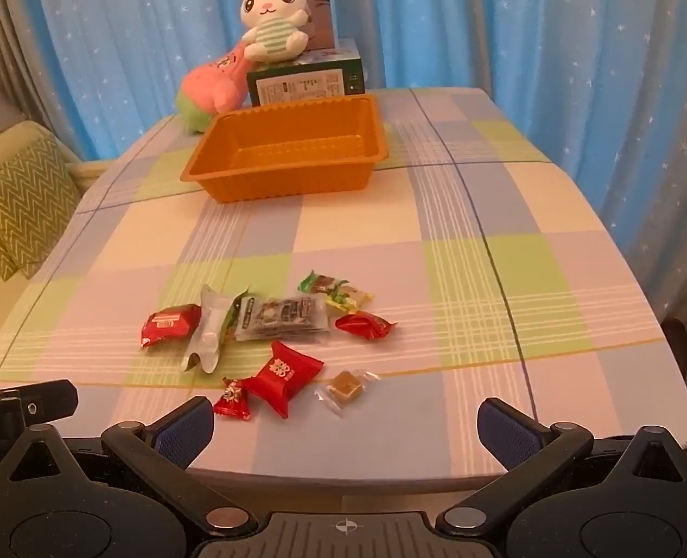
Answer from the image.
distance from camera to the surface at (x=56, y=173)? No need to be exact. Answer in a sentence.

In camera coordinates, the surface at (x=56, y=173) has a depth of 116cm.

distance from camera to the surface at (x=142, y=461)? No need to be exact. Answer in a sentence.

In camera coordinates, the surface at (x=142, y=461) has a depth of 7cm.

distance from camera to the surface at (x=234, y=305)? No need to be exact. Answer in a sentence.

In camera coordinates, the surface at (x=234, y=305) has a depth of 39cm.

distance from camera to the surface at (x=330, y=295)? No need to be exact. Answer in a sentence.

In camera coordinates, the surface at (x=330, y=295) has a depth of 38cm.

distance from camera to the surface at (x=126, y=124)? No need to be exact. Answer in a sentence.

In camera coordinates, the surface at (x=126, y=124) has a depth of 129cm.

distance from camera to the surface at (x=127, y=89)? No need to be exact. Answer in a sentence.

In camera coordinates, the surface at (x=127, y=89) has a depth of 117cm.

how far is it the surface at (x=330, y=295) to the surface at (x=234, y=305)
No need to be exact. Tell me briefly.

Straight-line distance, the surface at (x=330, y=295) to the surface at (x=234, y=305): 9cm.

